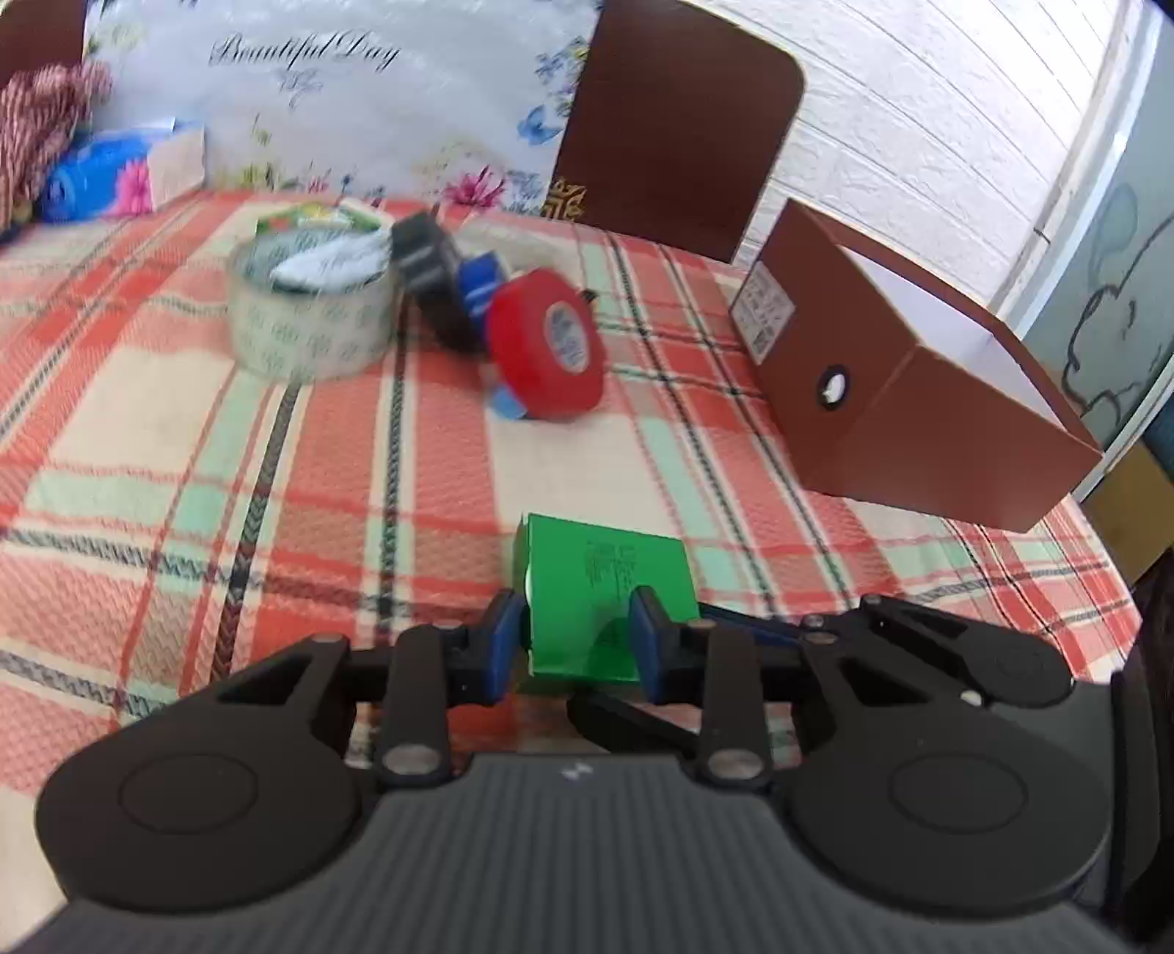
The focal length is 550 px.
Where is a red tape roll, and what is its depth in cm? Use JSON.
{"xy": [540, 326], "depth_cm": 23.8}
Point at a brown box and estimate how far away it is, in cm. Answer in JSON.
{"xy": [947, 422], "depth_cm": 24.3}
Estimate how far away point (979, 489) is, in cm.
29.2
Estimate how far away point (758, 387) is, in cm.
34.6
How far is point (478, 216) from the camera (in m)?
0.409
